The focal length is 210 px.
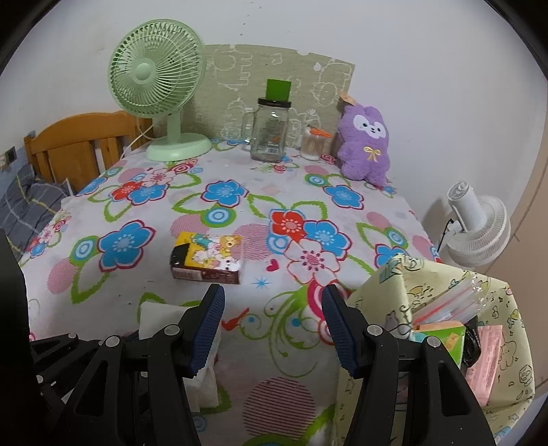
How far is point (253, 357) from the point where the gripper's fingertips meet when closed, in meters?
0.070

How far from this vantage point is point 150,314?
135 mm

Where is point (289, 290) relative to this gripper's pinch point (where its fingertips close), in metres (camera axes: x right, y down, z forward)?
(0.017, 0.019, 0.081)

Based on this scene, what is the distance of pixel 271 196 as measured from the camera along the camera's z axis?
0.338m

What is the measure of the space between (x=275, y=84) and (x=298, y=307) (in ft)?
1.300

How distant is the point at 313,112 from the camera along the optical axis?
0.483 meters

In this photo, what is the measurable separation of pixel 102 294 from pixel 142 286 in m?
0.052

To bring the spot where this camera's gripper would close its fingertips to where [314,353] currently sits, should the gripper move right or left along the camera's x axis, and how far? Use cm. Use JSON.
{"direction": "right", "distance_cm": 3.6}

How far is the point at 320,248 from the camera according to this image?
262mm

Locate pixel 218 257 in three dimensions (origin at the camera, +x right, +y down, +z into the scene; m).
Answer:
(-0.052, 0.022, 0.198)

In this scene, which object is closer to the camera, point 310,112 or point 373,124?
point 373,124

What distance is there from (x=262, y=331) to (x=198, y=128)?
0.562 meters

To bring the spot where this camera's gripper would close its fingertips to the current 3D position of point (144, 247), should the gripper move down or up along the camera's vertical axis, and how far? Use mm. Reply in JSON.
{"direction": "up", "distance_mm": 22}

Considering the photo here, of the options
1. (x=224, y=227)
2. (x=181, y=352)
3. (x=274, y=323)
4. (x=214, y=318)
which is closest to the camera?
(x=181, y=352)

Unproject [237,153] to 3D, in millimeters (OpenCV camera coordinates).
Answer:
(-81, -191, 468)

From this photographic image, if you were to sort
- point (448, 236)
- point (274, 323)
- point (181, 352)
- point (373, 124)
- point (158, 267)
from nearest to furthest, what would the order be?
point (181, 352), point (274, 323), point (158, 267), point (373, 124), point (448, 236)

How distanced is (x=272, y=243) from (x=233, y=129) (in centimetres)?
41.9

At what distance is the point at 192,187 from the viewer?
13.04 inches

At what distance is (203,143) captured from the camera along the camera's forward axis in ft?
1.494

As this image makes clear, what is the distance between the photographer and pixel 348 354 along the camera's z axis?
2.62 inches

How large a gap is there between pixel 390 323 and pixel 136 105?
48.4 cm

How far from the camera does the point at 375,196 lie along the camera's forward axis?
40.5cm

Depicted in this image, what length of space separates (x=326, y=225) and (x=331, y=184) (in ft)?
0.461

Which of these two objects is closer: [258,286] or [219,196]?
[258,286]

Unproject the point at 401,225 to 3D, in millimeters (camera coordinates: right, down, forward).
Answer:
(236, -17, 335)

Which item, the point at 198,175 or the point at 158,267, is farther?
the point at 198,175

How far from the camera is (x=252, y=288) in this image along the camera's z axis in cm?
20.7
